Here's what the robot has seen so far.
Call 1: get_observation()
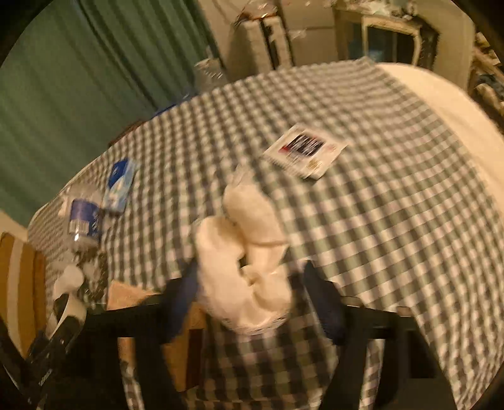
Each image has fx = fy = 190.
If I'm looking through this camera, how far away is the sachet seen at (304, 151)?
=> 17.7 cm
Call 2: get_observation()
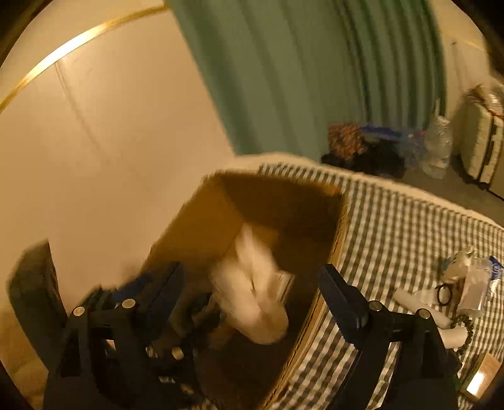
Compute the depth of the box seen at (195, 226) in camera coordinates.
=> 31.6 cm
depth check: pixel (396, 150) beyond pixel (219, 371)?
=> yes
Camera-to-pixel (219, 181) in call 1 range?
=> 19.1 cm
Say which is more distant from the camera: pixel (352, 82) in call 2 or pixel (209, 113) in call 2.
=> pixel (352, 82) in call 2
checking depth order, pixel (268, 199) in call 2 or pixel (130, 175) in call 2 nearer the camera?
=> pixel (268, 199) in call 2
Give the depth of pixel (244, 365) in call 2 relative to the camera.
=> 22.2 cm
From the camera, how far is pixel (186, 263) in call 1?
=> 16.1 cm
